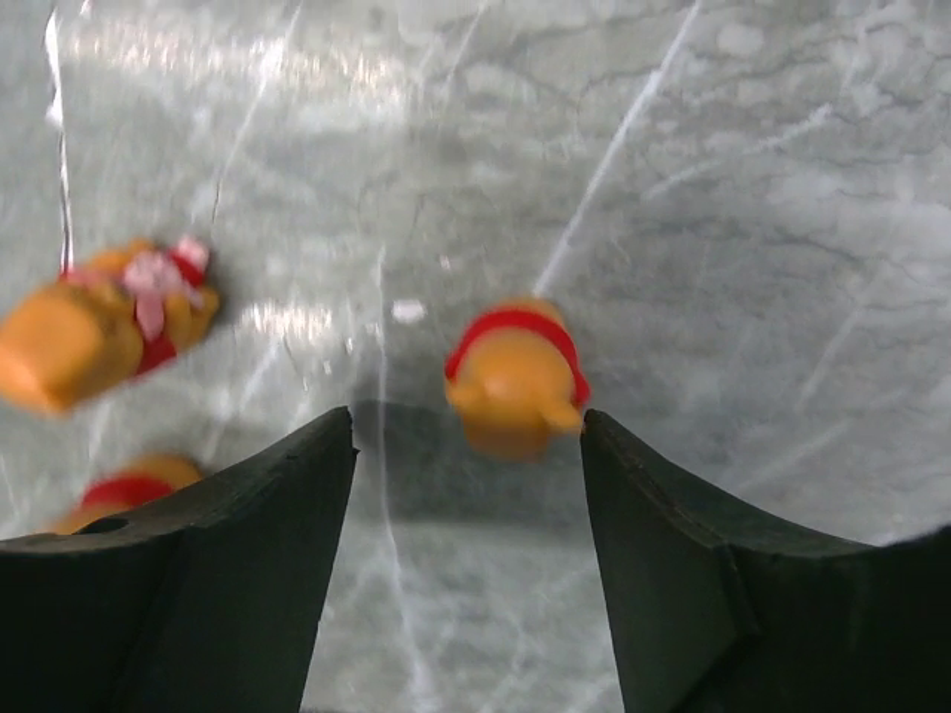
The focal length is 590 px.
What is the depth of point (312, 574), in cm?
11.5
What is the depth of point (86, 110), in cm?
13.3
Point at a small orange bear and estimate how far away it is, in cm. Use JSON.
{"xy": [516, 386], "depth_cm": 10.4}
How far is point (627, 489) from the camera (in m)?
0.098
